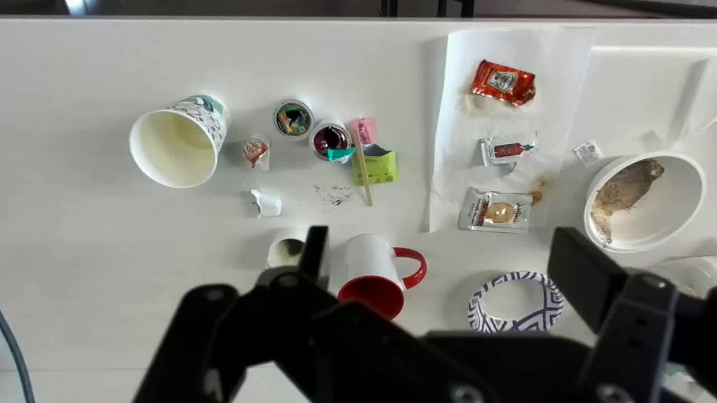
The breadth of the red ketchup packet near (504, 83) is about 40 mm.
